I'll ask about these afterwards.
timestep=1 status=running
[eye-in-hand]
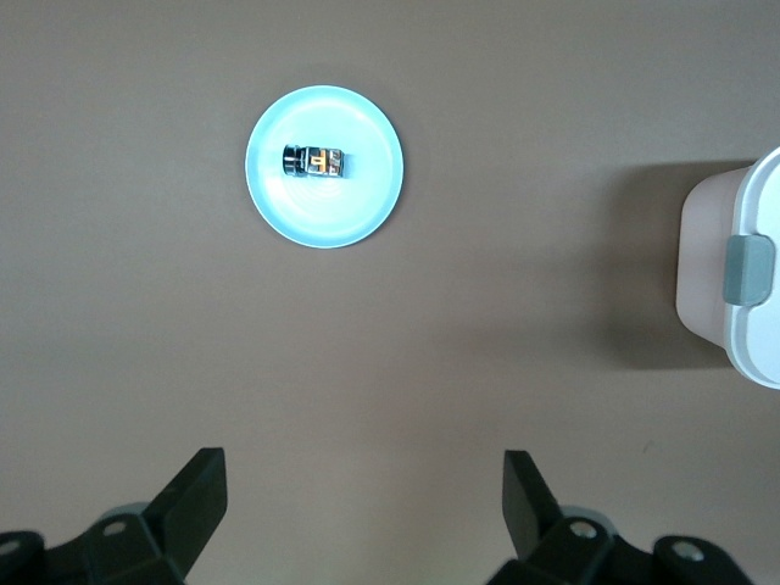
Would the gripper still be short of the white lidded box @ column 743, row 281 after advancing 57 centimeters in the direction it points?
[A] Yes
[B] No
[B]
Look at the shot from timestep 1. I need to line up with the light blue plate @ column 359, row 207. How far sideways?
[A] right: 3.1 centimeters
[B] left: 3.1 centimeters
[B]
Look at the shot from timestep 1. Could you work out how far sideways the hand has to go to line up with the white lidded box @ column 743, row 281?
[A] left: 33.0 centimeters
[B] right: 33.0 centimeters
[B]
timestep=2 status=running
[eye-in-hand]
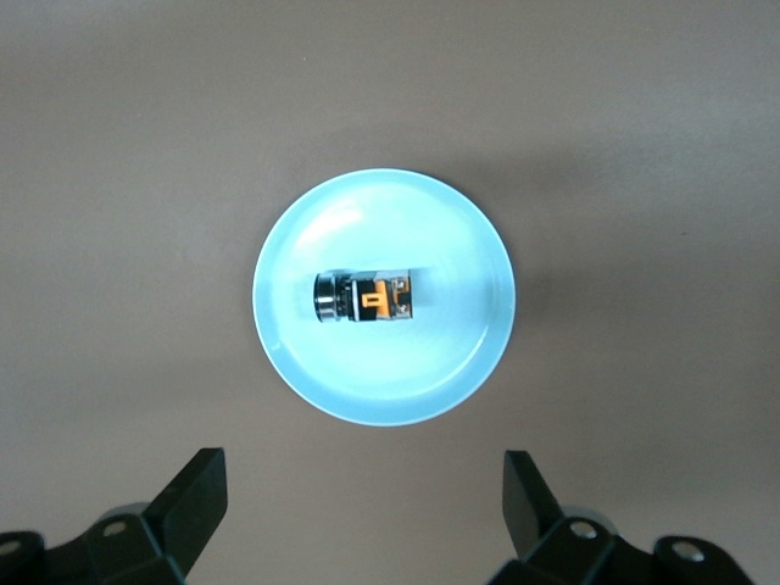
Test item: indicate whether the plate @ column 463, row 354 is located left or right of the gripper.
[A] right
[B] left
[A]
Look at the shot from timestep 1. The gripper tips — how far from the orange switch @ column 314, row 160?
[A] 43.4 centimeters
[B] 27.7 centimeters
[A]
